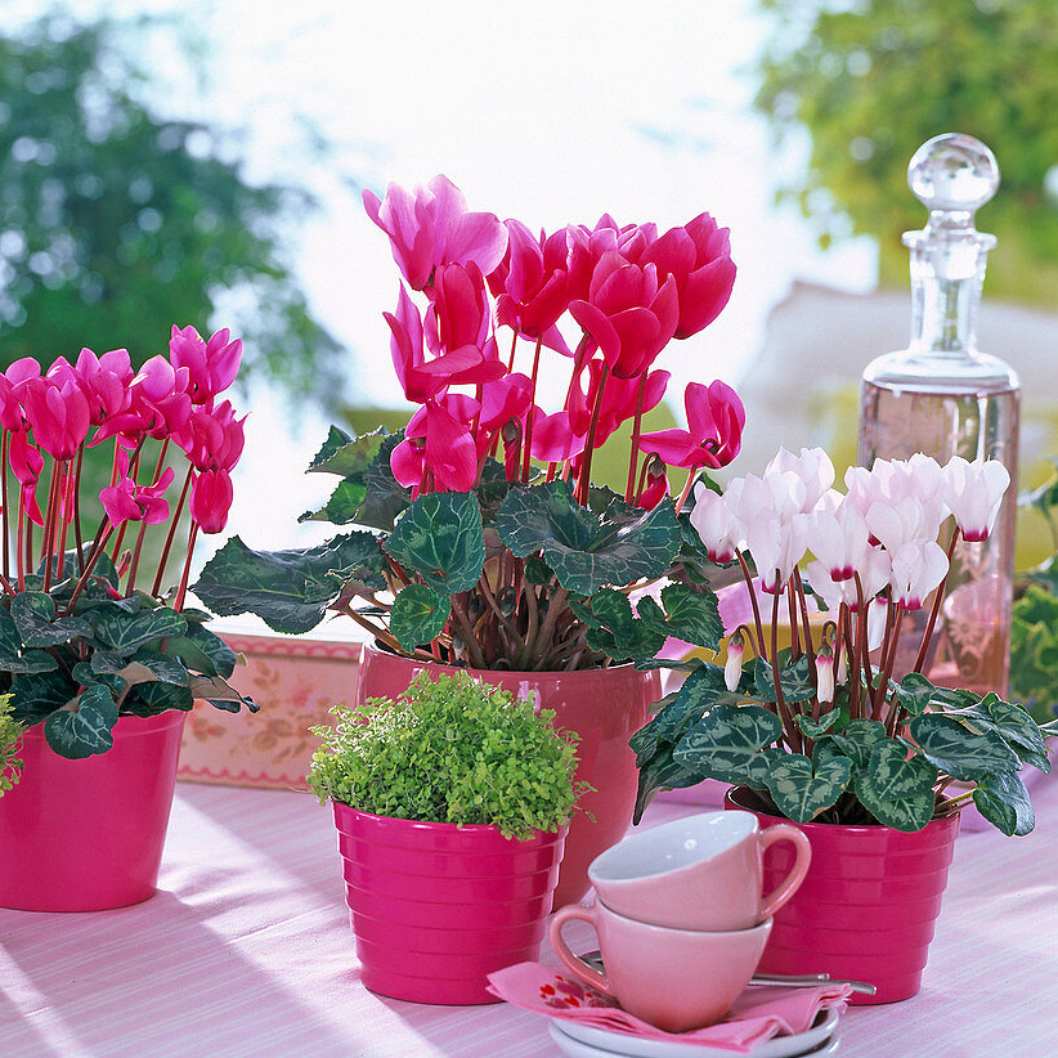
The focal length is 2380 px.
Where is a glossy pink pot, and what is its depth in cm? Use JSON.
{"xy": [577, 713], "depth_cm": 124.5}
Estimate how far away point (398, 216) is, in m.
1.17
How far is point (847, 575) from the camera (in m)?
1.11
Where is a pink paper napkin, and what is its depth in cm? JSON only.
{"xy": [613, 1018], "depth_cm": 104.9}
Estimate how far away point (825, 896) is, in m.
1.14
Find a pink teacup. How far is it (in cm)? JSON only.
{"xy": [699, 872], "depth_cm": 103.7}
